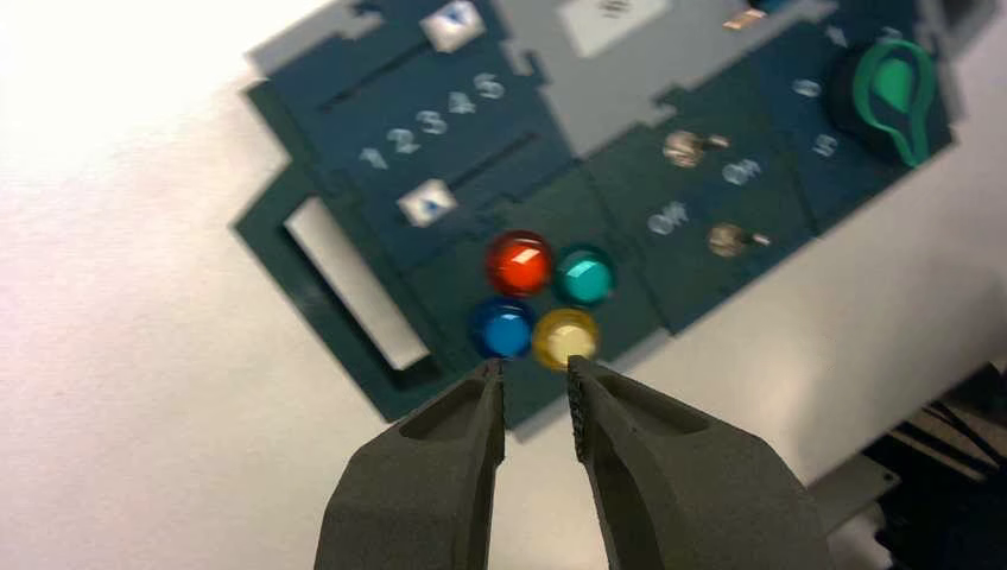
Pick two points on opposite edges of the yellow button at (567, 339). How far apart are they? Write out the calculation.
True span ≈ 3.2 cm
Edges: (533, 336), (598, 343)
Span in pixels = √((598 − 533)² + (343 − 336)²) = 65 px
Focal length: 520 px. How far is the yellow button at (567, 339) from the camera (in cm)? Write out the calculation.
Distance = focal length × true span / span in pixels = 520 × 3.2 / 65 = 25.6 cm
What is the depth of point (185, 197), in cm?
28.7
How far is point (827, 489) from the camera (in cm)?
58.0
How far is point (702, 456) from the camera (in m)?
0.080
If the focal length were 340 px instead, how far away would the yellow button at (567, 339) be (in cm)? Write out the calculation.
Distance = focal length × true span / span in pixels = 340 × 3.2 / 65 = 16.7 cm
